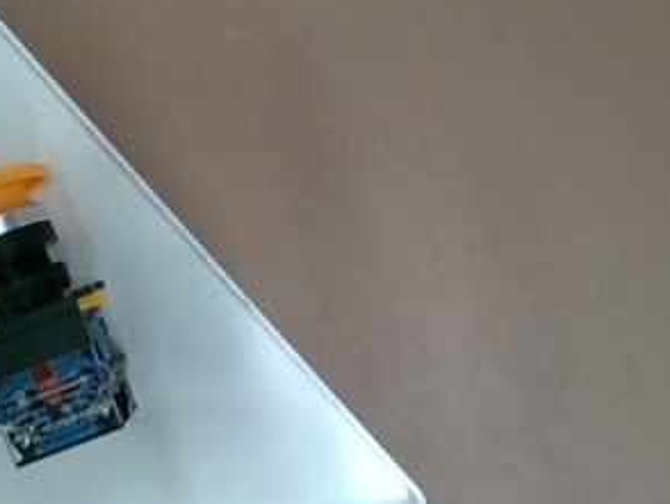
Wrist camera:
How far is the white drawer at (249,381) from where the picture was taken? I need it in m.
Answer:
0.26 meters.
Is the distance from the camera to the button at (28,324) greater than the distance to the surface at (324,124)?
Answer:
No.
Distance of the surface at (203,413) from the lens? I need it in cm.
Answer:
26 centimeters.
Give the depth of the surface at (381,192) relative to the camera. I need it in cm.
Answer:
49 centimeters.
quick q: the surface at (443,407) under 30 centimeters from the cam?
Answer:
No.
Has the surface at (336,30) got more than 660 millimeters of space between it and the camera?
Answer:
No.
